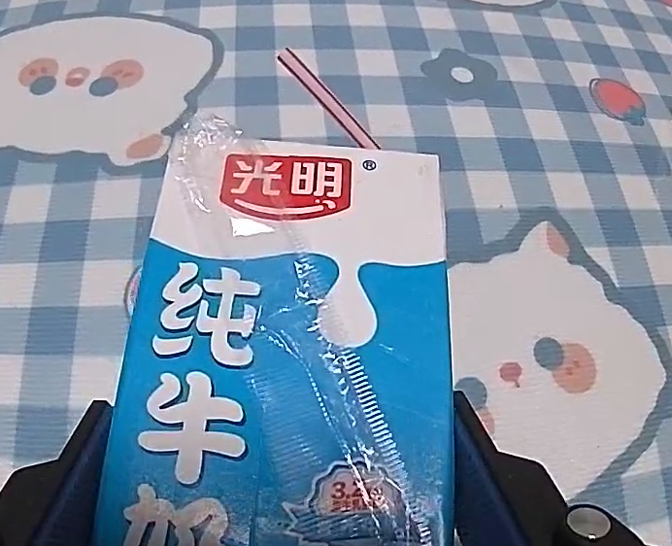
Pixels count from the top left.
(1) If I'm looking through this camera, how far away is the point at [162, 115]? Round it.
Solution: around 8 inches
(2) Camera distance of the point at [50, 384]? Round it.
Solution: around 6 inches
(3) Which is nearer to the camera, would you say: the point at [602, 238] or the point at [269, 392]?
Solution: the point at [269, 392]
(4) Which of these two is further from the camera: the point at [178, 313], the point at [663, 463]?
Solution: the point at [663, 463]
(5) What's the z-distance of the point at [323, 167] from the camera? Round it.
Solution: around 5 inches
